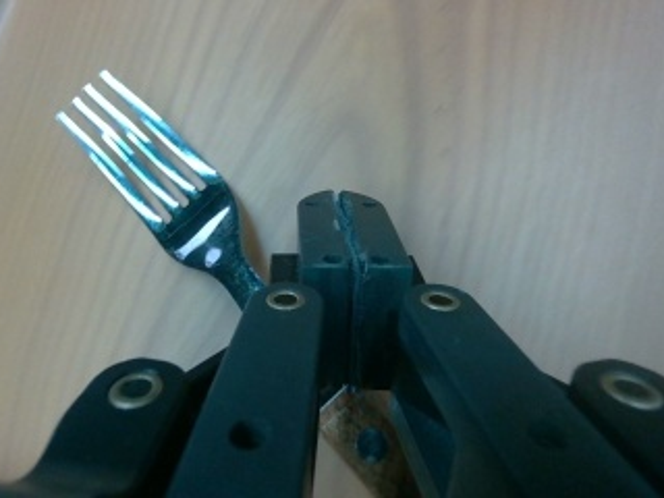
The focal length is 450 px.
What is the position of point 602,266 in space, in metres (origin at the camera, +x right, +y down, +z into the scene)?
(0.060, 0.004, 0.102)

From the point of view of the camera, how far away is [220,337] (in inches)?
4.42

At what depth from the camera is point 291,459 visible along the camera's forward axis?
48 millimetres

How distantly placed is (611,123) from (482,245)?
4.2 centimetres

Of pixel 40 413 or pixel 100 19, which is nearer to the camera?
pixel 40 413

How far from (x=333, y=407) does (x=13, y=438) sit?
9.2 cm

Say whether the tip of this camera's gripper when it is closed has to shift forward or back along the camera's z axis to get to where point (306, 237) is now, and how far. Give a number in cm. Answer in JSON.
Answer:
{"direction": "back", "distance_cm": 2.1}

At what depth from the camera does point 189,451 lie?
0.048m

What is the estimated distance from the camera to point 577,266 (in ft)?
0.339

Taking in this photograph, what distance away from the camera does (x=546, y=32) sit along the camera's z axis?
0.116 m

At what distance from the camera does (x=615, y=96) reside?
0.110m

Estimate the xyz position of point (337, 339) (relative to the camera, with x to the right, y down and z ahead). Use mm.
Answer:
(1, 17, 87)

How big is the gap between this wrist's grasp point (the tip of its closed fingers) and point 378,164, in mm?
25

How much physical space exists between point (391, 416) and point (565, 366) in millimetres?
41

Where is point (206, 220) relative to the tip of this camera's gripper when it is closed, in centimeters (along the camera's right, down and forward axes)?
(-3.8, -1.0, 0.8)

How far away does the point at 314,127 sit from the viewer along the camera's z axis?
4.79 inches

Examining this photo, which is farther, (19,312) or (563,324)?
(19,312)

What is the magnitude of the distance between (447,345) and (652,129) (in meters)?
0.081

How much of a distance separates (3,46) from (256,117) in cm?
10.1

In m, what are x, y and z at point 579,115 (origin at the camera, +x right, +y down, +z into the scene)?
(0.059, -0.032, 0.110)

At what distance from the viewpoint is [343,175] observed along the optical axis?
0.385 feet

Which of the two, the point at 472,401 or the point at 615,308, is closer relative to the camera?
the point at 472,401

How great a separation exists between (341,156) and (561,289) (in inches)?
2.40

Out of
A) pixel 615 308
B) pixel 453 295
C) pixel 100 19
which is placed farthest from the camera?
pixel 100 19

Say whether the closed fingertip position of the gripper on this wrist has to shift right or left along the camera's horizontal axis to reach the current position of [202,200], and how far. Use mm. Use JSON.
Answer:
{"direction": "left", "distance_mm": 39}

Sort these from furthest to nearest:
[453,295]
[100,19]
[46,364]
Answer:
[100,19] → [46,364] → [453,295]

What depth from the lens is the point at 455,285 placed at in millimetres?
107
